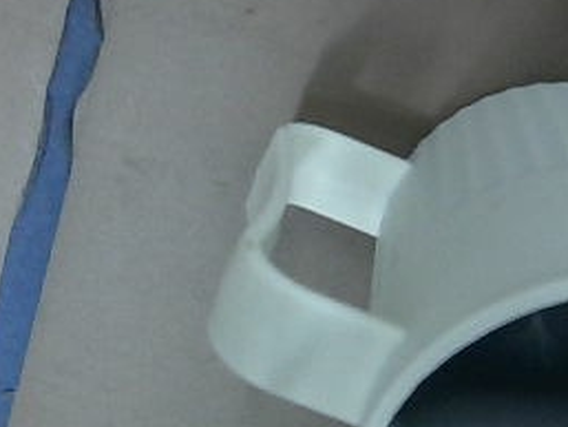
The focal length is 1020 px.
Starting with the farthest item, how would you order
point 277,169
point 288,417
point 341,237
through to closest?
1. point 288,417
2. point 341,237
3. point 277,169

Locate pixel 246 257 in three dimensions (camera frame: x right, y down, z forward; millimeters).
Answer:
(-6, 7, 157)

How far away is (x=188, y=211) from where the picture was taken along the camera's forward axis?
0.778 ft

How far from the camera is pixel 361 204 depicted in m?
0.218

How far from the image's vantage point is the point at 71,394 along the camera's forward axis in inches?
10.23

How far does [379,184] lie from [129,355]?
8.0 centimetres

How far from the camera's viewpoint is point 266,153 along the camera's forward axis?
0.230 metres

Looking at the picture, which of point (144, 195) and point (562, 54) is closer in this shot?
point (562, 54)

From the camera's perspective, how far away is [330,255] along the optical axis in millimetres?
238

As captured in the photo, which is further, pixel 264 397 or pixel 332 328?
pixel 264 397

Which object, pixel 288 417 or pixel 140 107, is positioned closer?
pixel 140 107

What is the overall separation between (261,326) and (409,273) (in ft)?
0.087

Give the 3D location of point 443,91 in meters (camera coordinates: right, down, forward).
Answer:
(0.034, -0.026, 0.221)

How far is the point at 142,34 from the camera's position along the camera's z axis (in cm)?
22.1

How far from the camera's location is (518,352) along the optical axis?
23.9cm

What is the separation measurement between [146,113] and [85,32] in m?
0.022

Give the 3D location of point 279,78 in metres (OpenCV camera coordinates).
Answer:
(-0.001, -0.029, 0.223)

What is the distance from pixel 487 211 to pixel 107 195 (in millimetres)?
105

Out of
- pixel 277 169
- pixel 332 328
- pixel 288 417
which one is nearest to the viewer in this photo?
pixel 332 328

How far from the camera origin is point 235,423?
259 millimetres

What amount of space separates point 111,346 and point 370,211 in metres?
0.077

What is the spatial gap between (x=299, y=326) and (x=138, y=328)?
0.343ft

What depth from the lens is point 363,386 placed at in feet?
0.492
